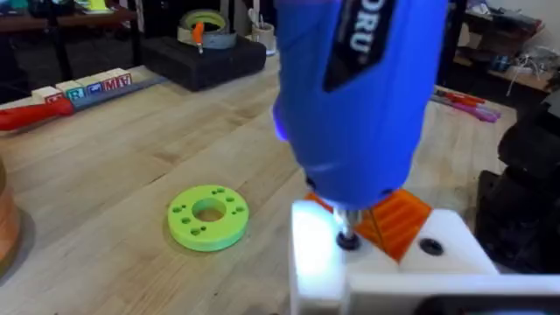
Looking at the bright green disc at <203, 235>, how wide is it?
3.3 inches

